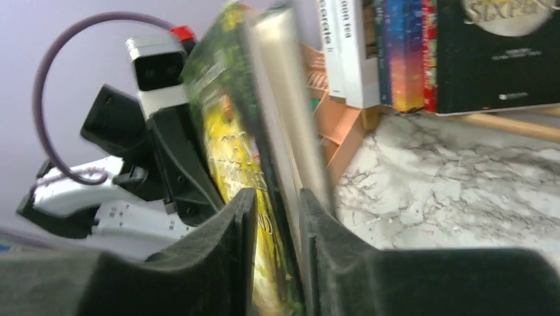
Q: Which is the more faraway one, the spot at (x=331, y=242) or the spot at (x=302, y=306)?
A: The spot at (x=302, y=306)
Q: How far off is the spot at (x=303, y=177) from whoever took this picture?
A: 15.2 cm
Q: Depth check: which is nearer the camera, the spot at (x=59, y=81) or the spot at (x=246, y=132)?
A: The spot at (x=246, y=132)
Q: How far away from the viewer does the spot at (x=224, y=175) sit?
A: 21.3 cm
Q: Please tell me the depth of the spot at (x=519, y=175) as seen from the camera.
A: 37.5 cm
